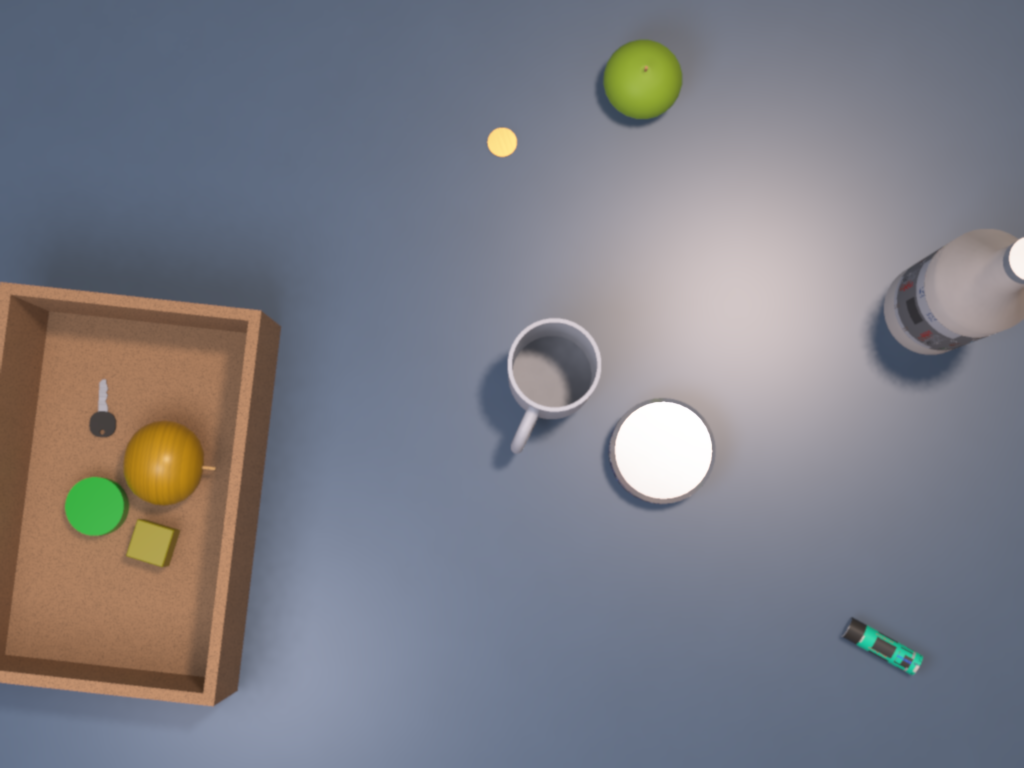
Camera distance of the mug at <551, 372>? Reply in plain English.
Estimated at 5.0 feet.
From where this photo was taken, how far away is point <863, 645>? Reply in plain English.
Roughly 4.9 feet.
The block at <153, 543>: less than 7 feet from camera?
yes
The bottle at <958, 293> is less than 1.7 feet from camera, true?
no
Tell me the distance from the camera to the key at <102, 415>. Reply in plain English.
Estimated at 4.9 feet.
